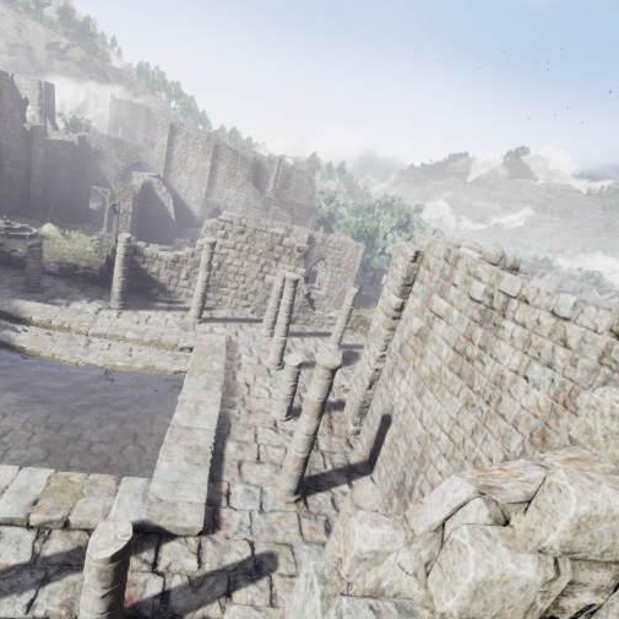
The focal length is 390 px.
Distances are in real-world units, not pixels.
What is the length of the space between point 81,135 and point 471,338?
49.3 metres

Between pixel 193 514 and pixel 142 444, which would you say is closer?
pixel 193 514

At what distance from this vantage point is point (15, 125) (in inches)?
1499

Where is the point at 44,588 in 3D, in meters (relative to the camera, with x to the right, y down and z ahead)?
(-4.44, 4.70, 6.33)

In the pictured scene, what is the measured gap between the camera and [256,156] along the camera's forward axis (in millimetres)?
57773

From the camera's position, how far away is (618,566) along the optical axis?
67.3 inches

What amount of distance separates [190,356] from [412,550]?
14.9 meters

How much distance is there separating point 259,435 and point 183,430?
7.66 feet

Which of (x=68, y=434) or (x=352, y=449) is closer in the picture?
(x=68, y=434)

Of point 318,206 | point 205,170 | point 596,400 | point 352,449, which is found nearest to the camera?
point 596,400

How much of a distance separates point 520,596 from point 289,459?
8248 mm

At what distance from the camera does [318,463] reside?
11.3 metres

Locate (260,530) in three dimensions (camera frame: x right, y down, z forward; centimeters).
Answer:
(-111, 502, 858)

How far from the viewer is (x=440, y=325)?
9815 millimetres

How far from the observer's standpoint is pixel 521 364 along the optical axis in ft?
23.2

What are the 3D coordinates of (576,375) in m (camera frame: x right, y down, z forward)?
(4.13, 1.04, 5.95)

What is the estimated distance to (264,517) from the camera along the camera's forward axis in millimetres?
8935

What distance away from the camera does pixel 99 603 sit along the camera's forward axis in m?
5.28

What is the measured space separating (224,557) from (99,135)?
48.9 metres

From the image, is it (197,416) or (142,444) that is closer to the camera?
(142,444)

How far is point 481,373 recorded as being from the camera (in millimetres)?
8039

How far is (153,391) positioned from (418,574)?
1250 centimetres

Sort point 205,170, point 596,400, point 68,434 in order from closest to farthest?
point 596,400 → point 68,434 → point 205,170
